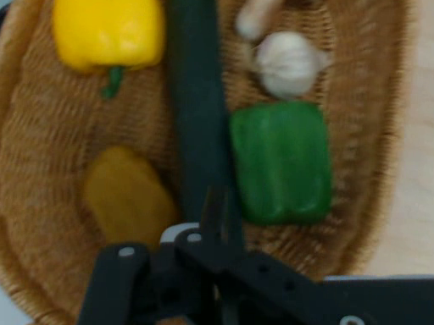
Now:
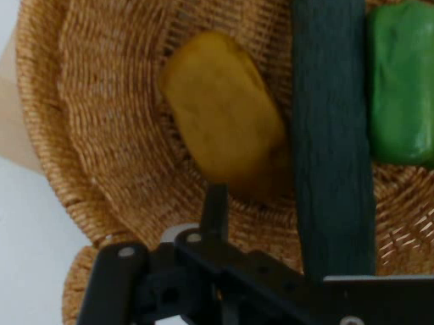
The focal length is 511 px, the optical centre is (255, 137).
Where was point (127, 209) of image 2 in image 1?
[62, 294]
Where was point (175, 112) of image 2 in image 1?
[92, 211]
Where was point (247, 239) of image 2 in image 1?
hidden
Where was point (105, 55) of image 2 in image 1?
[35, 175]
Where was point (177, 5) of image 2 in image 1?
[90, 128]
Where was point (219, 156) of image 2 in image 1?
[129, 239]
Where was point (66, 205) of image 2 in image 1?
[10, 294]
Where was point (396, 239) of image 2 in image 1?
hidden
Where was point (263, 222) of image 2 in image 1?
hidden
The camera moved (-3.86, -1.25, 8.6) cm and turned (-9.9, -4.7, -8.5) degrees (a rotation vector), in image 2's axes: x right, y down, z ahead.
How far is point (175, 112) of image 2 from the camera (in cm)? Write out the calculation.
Same point in image 1: (92, 211)
Lens distortion: small
Without the rotation = (92, 211) rotated by (9.9, 4.7, 8.5) degrees = (136, 101)
Disparity in x = 136 − 175 = -39 px
Pixels from centre = 136 − 255 = -119 px
Depth = (focal length × move right − pixels from centre × move ahead) / disparity = (511 × (-3.86) − (-119) × 8.6) / (-39) = (-1972.46 − (-1023.4)) / (-39) = -949.06 / (-39) = 24.3 cm
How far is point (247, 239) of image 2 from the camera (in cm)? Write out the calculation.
Same point in image 1: hidden, so can't triangulate
Estimated depth ≈ 28.1 cm
